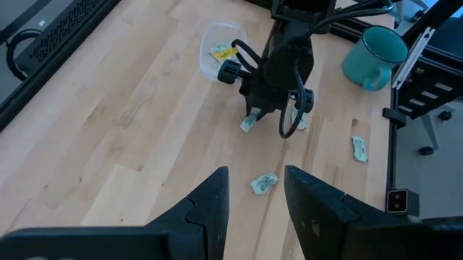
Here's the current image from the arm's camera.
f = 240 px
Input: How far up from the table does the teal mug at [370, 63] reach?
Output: 9.6 centimetres
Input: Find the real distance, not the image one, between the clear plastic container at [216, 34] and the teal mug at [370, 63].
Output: 36.1 centimetres
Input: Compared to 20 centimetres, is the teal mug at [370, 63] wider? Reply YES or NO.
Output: NO
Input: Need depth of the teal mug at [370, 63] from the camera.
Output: 51.8 centimetres
